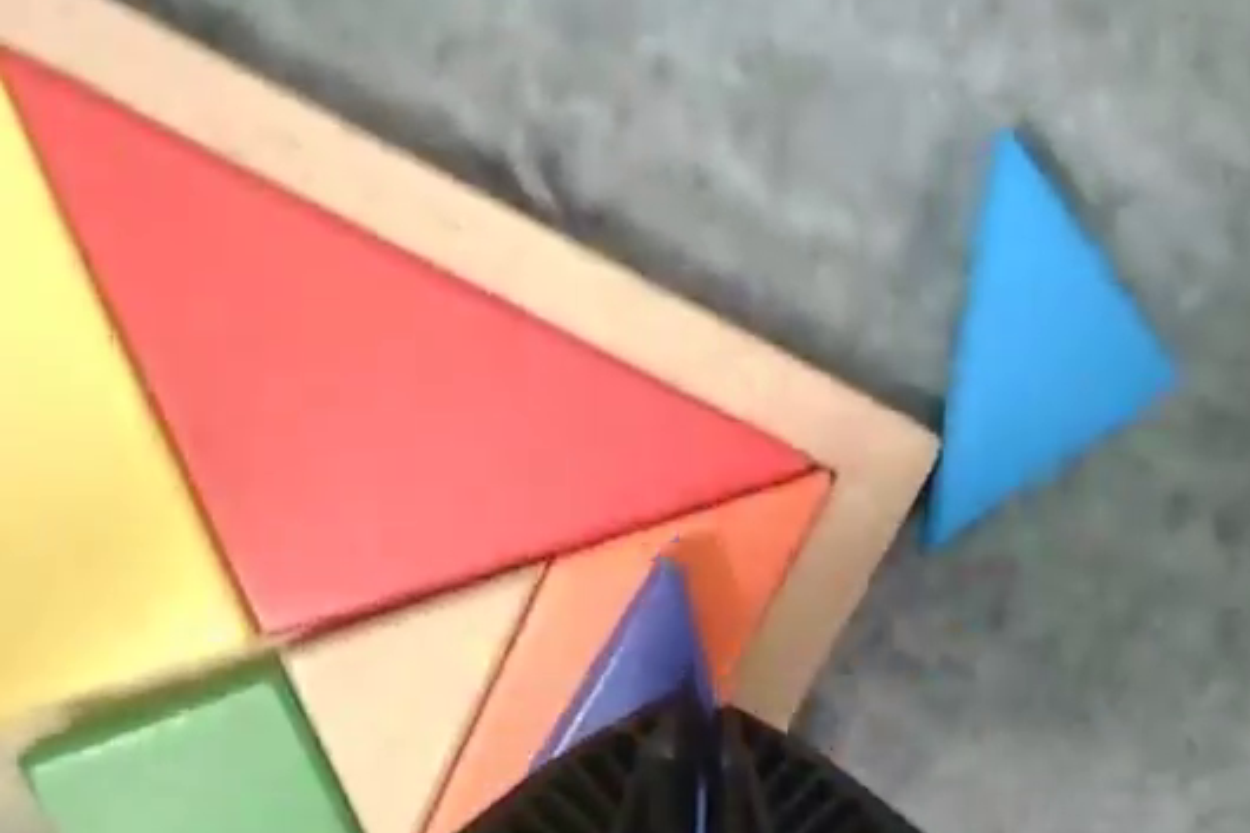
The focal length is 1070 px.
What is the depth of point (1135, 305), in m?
0.128
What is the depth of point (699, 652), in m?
0.130
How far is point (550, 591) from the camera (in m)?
0.131
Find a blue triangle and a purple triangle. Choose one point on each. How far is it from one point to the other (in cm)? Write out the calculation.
Blue triangle: pixel (1038, 350), depth ≈ 12.2 cm
Purple triangle: pixel (642, 650), depth ≈ 12.8 cm
Difference in the image plane ≈ 5.7 cm
Depth difference = 12.8 - 12.2 = 0.6 cm
Distance = sqrt(difference in the image plane^2 + depth difference^2) = sqrt(5.7^2 + 0.6^2) = 5.7 cm
